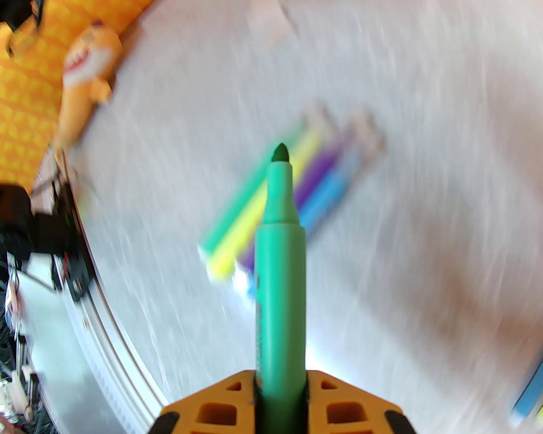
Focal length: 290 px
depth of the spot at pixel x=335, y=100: 18.5 centimeters
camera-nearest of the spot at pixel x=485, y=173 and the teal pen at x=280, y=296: the teal pen at x=280, y=296
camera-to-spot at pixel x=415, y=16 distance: 16.2 centimeters
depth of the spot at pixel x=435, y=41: 15.4 centimeters
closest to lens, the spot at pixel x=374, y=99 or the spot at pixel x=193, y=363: the spot at pixel x=374, y=99
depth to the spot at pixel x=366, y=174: 17.1 centimeters
